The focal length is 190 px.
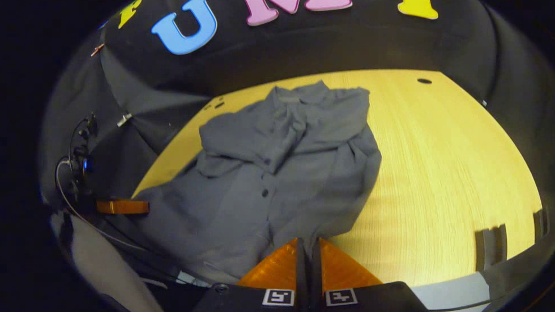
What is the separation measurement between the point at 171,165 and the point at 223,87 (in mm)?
507

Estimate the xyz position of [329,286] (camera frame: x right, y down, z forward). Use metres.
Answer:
(0.023, 0.077, 0.068)

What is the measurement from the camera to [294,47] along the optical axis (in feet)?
1.827

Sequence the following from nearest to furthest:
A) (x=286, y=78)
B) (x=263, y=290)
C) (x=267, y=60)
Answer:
1. (x=263, y=290)
2. (x=267, y=60)
3. (x=286, y=78)

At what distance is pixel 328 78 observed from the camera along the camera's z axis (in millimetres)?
607

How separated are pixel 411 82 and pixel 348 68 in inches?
10.05

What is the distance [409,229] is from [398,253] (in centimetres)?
4.2

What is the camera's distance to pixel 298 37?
511mm

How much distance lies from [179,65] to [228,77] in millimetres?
269

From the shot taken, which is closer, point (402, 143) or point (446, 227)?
point (446, 227)

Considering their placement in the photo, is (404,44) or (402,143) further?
(404,44)

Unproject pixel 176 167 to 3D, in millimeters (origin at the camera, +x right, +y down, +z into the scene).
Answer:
(-297, 33, 470)

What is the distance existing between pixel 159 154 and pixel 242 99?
672 mm

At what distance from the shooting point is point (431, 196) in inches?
7.35

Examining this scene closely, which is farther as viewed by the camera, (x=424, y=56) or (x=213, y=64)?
(x=213, y=64)

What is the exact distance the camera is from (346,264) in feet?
0.292

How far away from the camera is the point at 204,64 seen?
664mm

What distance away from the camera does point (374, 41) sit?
447 millimetres

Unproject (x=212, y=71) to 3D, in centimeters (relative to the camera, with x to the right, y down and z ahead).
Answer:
(-30.7, -43.1, 70.2)

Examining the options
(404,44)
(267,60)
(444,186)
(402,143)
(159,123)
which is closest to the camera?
(444,186)

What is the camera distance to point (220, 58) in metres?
0.637

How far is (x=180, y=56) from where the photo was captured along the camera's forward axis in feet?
2.001
